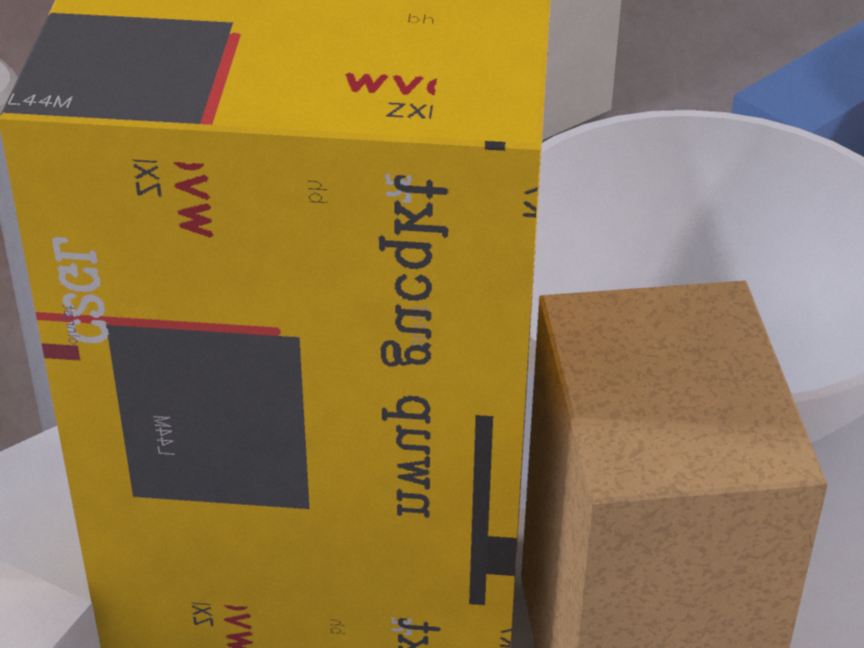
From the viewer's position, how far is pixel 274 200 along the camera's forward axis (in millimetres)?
314

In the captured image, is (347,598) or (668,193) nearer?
(347,598)

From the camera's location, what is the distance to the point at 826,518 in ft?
1.486

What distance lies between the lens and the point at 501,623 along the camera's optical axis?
1.275ft

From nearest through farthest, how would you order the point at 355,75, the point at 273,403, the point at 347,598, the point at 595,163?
the point at 355,75, the point at 273,403, the point at 347,598, the point at 595,163

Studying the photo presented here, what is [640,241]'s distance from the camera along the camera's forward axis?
20.32 inches

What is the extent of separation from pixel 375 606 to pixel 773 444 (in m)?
0.102

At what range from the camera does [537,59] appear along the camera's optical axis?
322 millimetres

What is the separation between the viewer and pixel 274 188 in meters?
0.312

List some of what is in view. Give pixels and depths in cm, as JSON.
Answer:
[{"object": "box", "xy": [664, 474], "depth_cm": 33.3}]

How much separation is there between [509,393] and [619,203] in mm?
184

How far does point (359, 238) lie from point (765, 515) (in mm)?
97

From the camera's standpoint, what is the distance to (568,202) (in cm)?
50.6

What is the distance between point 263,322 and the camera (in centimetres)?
33.4

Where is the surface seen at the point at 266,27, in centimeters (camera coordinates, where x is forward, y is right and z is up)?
(33.0, -3.2, 5.7)

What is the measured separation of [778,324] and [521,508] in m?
0.104

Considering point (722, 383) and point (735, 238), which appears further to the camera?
point (735, 238)

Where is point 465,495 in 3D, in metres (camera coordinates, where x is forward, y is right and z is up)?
(0.362, 0.007, -0.036)
